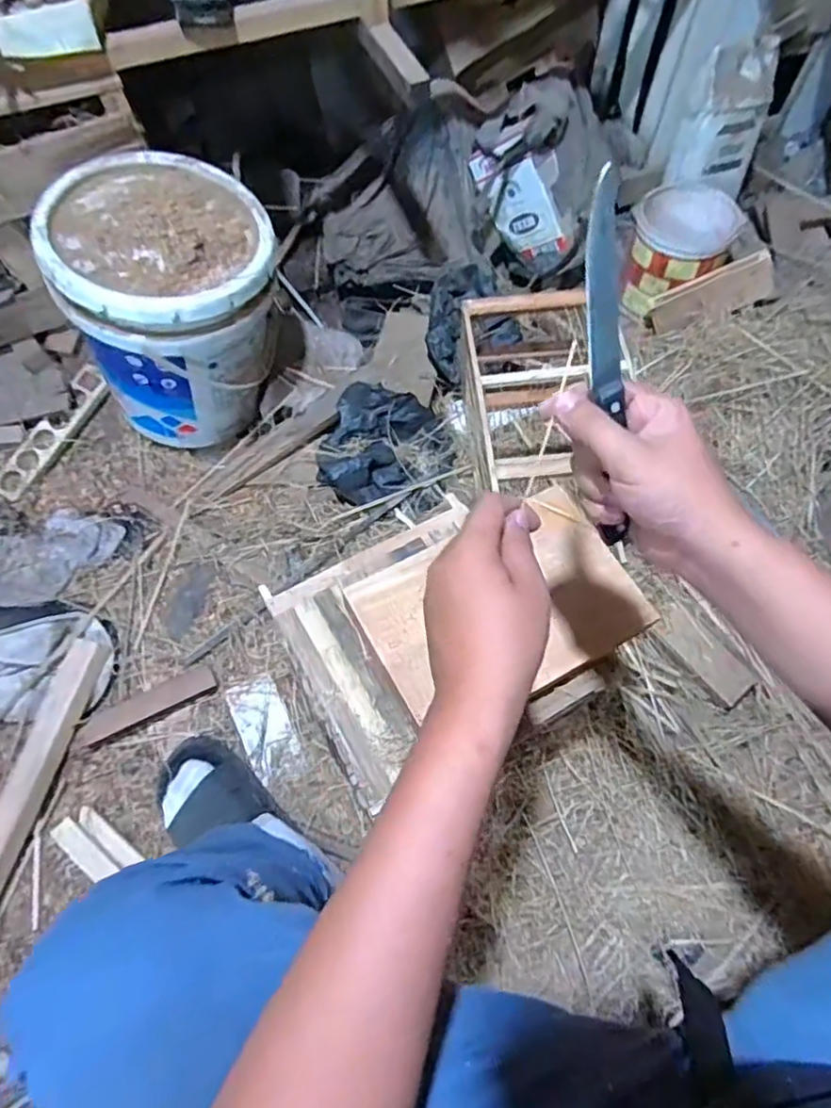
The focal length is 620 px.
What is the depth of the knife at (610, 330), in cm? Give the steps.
Edge pixels: (600, 173), (612, 547)
Actual size across the view ≈ 23.7 cm
Size in the image = √((612 − 600)² + (547 − 173)²) = 374 px
Depth = focal length × actual size ÷ size in the image = 620 × 23.7 ÷ 374 = 39.3 cm
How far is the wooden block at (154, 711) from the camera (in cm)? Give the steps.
Edge pixels: (76, 741), (215, 676)
Actual size across the view ≈ 21.7 cm
Size in the image = √((215 − 76)² + (741 − 676)²) = 153 px
Depth = focal length × actual size ÷ size in the image = 620 × 21.7 ÷ 153 = 87.9 cm
